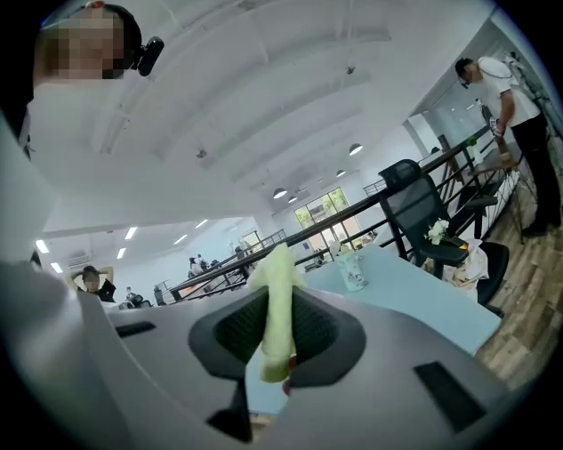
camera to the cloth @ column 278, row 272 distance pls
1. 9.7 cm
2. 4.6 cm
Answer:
1. 9.7 cm
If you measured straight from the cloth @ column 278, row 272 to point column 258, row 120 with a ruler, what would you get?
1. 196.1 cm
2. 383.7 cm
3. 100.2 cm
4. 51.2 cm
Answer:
2. 383.7 cm
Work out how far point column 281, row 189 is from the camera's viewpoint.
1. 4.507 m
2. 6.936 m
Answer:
1. 4.507 m
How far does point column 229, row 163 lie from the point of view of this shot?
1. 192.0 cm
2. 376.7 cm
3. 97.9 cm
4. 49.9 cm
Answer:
2. 376.7 cm
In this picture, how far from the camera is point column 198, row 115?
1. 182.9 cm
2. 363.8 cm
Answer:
1. 182.9 cm
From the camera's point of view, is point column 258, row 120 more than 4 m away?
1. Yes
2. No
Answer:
2. No
